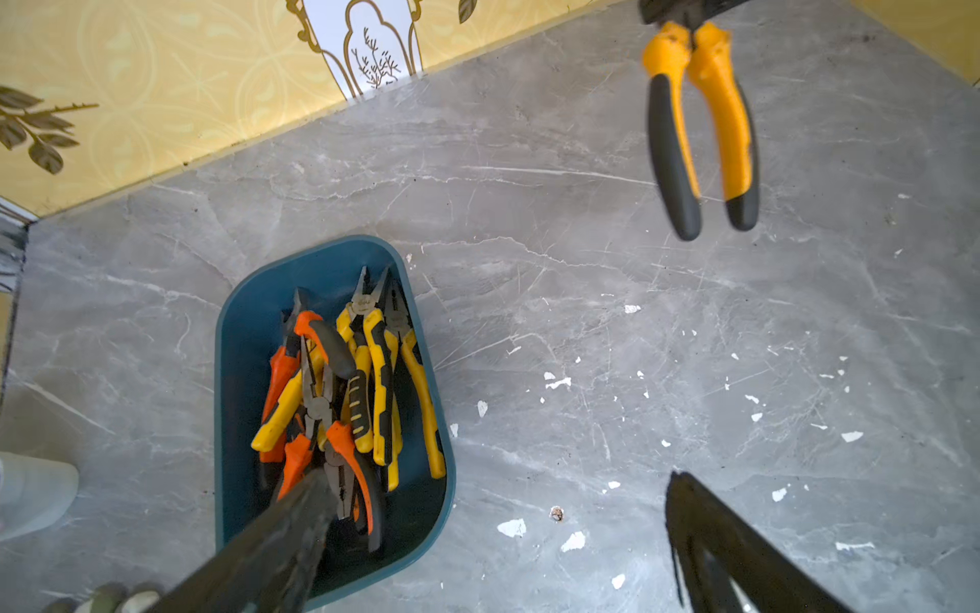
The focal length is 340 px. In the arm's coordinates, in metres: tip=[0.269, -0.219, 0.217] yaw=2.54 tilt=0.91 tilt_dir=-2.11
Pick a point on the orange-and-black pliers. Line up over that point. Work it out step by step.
Orange-and-black pliers: at (689, 47)
Going straight down, the gripper lands at: (513, 474)
Error right in the picture ~ 0.092 m
Error up in the picture ~ 0.170 m
Picture right, in the arm's axes = (cos(yaw), sin(yaw)) = (cos(2.54), sin(2.54)) = (-0.824, 0.566)
Picture up, in the arm's axes = (-sin(yaw), cos(yaw)) = (-0.566, -0.824)
Move = error right * picture right + error up * picture up = 0.092 * (-0.824, 0.566) + 0.170 * (-0.566, -0.824) = (-0.172, -0.088) m
Target = tip + move = (0.269, -0.219) + (-0.172, -0.088) = (0.097, -0.307) m
Length of the move = sqrt((-0.172)**2 + (-0.088)**2) = 0.193 m
Lined up before the move (within 0.02 m)? 0.193 >= 0.02, so no
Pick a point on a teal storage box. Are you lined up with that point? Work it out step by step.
Teal storage box: at (321, 269)
Going straight down, the gripper lands at: (513, 474)
Error right in the picture ~ -0.177 m
Error up in the picture ~ 0.166 m
Picture right, in the arm's axes = (cos(yaw), sin(yaw)) = (cos(2.54), sin(2.54)) = (-0.824, 0.566)
Picture up, in the arm's axes = (-sin(yaw), cos(yaw)) = (-0.566, -0.824)
Move = error right * picture right + error up * picture up = -0.177 * (-0.824, 0.566) + 0.166 * (-0.566, -0.824) = (0.052, -0.237) m
Target = tip + move = (0.269, -0.219) + (0.052, -0.237) = (0.321, -0.456) m
Length of the move = sqrt(0.052**2 + (-0.237)**2) = 0.243 m
Lined up (within 0.02 m)? 0.243 >= 0.02, so no
